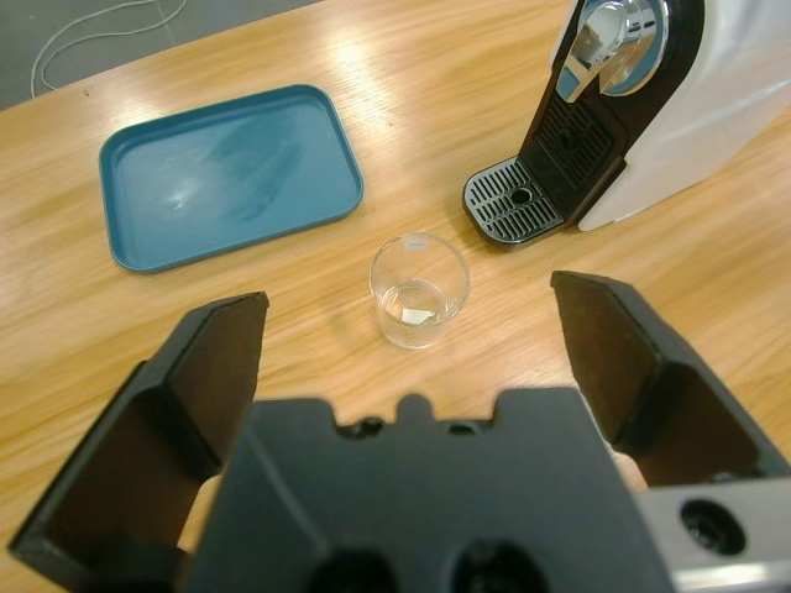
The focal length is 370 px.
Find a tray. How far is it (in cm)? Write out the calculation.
Pixel: (204, 182)
Edges: (105, 209), (347, 140)
Span in pixels = √((347 - 105)² + (209 - 140)²) = 252 px
Actual span ≈ 24.1 cm
Distance from the camera = focal length × actual span / span in pixels = 370 × 24.1 / 252 = 35.4 cm
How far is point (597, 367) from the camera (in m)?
0.092
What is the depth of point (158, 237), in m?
0.345
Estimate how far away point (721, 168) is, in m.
0.397
